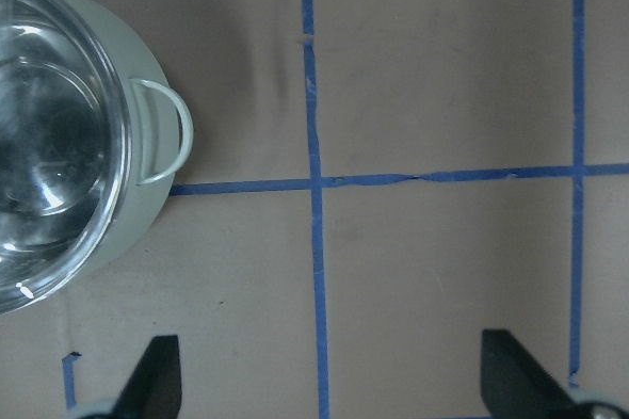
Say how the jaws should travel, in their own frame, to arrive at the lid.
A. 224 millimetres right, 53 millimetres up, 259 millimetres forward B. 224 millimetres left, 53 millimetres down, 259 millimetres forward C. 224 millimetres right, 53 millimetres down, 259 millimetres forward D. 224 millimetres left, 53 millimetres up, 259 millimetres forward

D. 224 millimetres left, 53 millimetres up, 259 millimetres forward

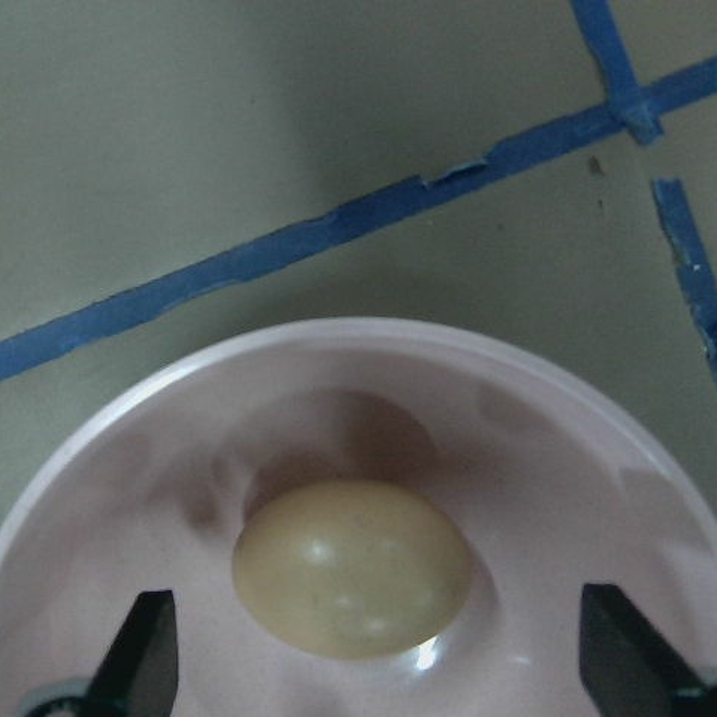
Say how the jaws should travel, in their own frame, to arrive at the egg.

5 millimetres left, 7 millimetres up, 6 millimetres forward

